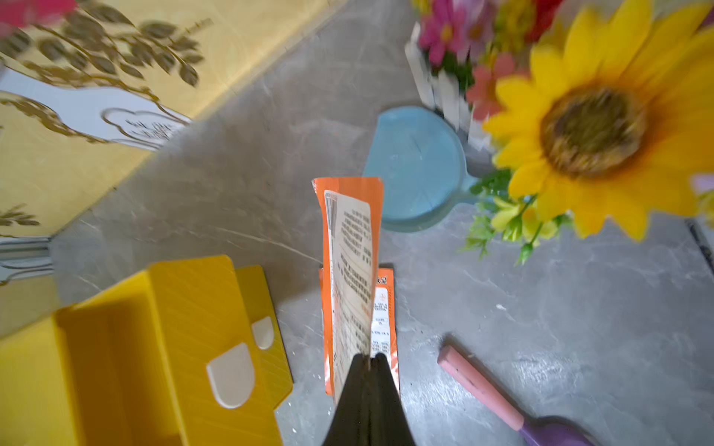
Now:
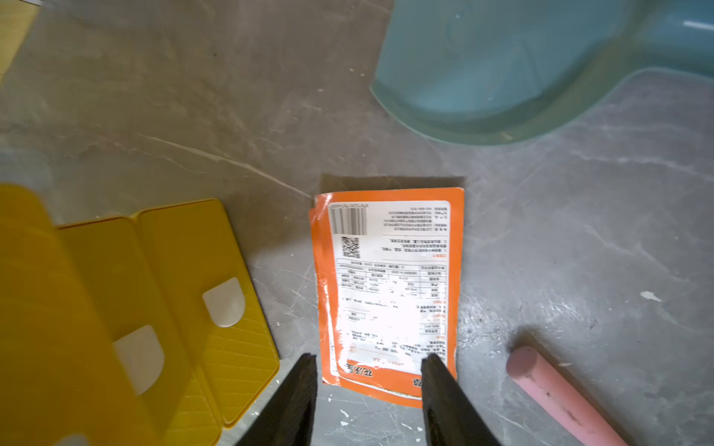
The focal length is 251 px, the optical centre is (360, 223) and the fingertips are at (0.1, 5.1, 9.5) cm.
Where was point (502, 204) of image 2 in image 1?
[423, 261]
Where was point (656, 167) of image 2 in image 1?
[487, 241]
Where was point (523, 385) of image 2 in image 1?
[445, 367]
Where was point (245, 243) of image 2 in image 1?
[275, 295]
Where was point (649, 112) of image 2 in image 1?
[478, 217]
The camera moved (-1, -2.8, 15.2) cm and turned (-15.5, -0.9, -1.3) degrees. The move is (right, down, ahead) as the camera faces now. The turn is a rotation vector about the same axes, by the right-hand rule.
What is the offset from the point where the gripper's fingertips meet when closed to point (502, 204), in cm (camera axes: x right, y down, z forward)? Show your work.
Match in image 1: (423, 261)
Lens distortion: small
Without the rotation = (423, 261) rotated by (15.5, 0.9, 1.3) degrees = (427, 194)
Parallax in x = 427 - 502 = -75 px
Pixels from centre = 427 - 360 = 67 px
Depth = (focal length · move right - pixels from centre · move ahead) / parallax = (251 · (-1) - 67 · 15.2) / (-75) = (-251 - 1018.4) / (-75) = -1269.4 / (-75) = 16.9 cm
Right of the camera = (x - centre x) · depth / focal length = (502 - 360) · 16.9 / 251 = 9.6 cm
Down from the camera = (y - centre y) · depth / focal length = (204 - 223) · 16.9 / 251 = -1.3 cm
Offset = (right, down, depth) - fingertips = (9.6, -1.3, 16.9) - (0.1, 5.1, 9.5) = (9.5, -6.4, 7.4) cm
Is that point where the fingertips would close? no
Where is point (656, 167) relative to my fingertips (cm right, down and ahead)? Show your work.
Match in image 1: (487, 241)
Lens distortion: small
Without the rotation = (487, 241) rotated by (15.5, 0.9, 1.3) degrees = (494, 175)
Parallax in x = 494 - 656 = -162 px
Pixels from centre = 494 - 360 = 134 px
Depth = (focal length · move right - pixels from centre · move ahead) / parallax = (251 · (-1) - 134 · 15.2) / (-162) = (-251 - 2036.8) / (-162) = -2287.8 / (-162) = 14.1 cm
Right of the camera ≈ 16.7 cm
Down from the camera ≈ -3.0 cm
Offset = (right, down, depth) - fingertips = (16.7, -3.0, 14.1) - (0.1, 5.1, 9.5) = (16.6, -8.1, 4.6) cm
Is that point where the fingertips would close? no
